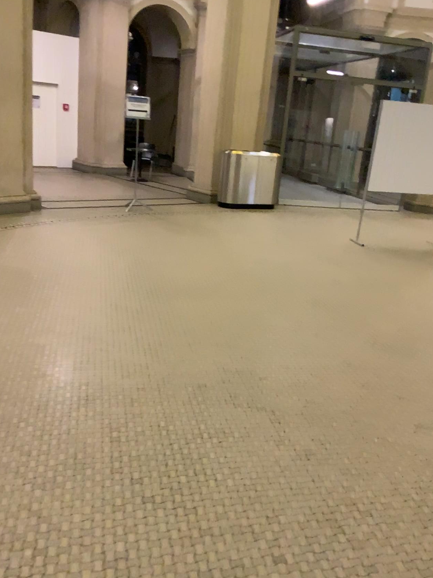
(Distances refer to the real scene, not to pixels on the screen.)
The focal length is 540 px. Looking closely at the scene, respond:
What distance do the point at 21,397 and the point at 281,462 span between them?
137 cm

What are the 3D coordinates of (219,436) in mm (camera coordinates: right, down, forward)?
(16, 719, 2682)

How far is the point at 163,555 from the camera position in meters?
1.93

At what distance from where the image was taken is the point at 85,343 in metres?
3.53

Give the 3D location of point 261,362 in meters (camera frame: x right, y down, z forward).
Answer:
(0.29, 0.47, 3.54)

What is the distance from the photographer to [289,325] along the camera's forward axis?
4.21 m

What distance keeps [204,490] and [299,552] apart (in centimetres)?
46

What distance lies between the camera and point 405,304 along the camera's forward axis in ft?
16.4

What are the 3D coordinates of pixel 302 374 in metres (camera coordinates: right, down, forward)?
(0.54, 0.54, 3.43)

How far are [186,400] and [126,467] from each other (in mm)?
671

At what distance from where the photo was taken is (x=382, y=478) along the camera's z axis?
2.48m

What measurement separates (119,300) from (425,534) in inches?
113

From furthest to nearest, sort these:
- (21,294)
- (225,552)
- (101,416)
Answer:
(21,294)
(101,416)
(225,552)

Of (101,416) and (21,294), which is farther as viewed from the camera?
(21,294)

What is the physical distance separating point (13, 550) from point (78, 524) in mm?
232

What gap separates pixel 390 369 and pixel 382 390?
349 mm

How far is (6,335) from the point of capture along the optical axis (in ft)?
11.6

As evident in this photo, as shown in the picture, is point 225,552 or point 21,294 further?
point 21,294

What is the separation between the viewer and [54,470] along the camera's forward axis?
231cm

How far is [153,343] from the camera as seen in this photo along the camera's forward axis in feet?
11.9

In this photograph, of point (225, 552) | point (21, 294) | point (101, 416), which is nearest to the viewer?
point (225, 552)

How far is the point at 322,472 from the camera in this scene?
2.47 metres
